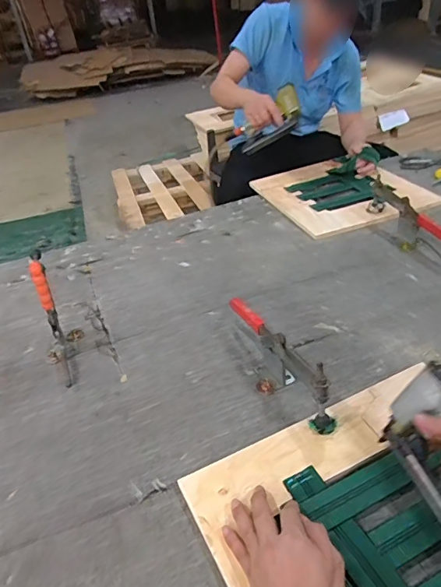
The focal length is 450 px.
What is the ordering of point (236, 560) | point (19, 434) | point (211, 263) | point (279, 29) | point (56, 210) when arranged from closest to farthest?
1. point (236, 560)
2. point (19, 434)
3. point (211, 263)
4. point (279, 29)
5. point (56, 210)

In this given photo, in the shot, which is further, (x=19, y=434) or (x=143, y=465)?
(x=19, y=434)

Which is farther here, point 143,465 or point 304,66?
point 304,66

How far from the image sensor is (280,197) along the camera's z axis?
52.42 inches

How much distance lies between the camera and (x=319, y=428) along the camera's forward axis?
651 mm

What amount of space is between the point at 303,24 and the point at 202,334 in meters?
1.21

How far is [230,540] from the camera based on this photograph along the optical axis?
539 millimetres

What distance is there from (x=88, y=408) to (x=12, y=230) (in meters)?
2.15

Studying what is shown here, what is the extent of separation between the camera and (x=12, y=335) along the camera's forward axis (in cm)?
95.4

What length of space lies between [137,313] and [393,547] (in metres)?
0.64

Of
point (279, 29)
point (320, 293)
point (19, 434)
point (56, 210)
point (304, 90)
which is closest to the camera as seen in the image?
point (19, 434)

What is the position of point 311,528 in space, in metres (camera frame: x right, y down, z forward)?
(0.102, 0.263, 0.499)

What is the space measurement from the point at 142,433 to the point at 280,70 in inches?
52.33

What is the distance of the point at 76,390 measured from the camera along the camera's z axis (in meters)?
0.80

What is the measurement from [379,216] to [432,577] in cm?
86.8

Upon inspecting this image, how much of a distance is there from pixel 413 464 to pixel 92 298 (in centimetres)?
74.4

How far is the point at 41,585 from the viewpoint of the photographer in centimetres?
54.3

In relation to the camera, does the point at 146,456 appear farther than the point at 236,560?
Yes

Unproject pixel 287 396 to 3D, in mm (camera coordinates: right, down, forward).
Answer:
(111, 172, 741)

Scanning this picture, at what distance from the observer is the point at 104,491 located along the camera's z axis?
2.064 feet

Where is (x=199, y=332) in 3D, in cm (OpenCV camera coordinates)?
(-4.3, 7.9, 89.9)

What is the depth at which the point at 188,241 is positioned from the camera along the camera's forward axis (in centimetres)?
120.0

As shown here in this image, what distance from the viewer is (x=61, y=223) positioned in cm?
261.9
